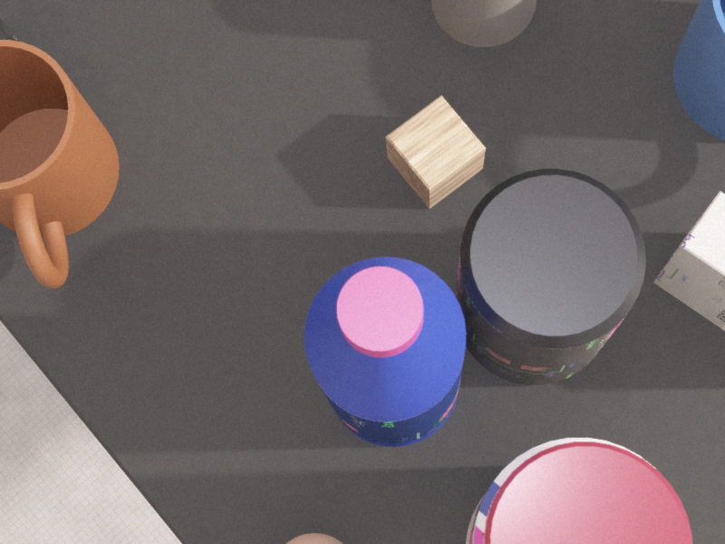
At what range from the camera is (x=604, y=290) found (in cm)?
50.8

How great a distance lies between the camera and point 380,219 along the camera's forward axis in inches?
24.94

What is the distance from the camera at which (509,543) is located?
45.8 centimetres

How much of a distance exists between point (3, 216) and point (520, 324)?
0.835 feet

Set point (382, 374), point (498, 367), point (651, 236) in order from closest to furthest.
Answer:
point (382, 374) < point (498, 367) < point (651, 236)

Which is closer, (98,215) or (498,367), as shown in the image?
(498,367)

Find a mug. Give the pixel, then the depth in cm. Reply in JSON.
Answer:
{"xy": [64, 175], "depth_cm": 57.9}

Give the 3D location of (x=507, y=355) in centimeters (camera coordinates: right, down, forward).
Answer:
(6.2, 3.6, 54.9)

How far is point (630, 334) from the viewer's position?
614mm

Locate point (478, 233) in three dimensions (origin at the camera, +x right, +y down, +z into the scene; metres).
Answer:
(0.047, -0.015, 0.516)

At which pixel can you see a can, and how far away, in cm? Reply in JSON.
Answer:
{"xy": [546, 274], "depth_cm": 51.1}

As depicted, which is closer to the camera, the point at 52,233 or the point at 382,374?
the point at 382,374

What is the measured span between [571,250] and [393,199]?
5.64 inches

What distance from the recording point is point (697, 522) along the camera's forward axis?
0.59 m

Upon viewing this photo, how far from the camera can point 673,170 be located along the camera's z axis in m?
0.63

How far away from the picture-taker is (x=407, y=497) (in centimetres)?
60.2

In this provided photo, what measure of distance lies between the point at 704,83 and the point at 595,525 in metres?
0.24

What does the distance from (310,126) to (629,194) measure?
16.1cm

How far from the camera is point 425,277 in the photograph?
1.620ft
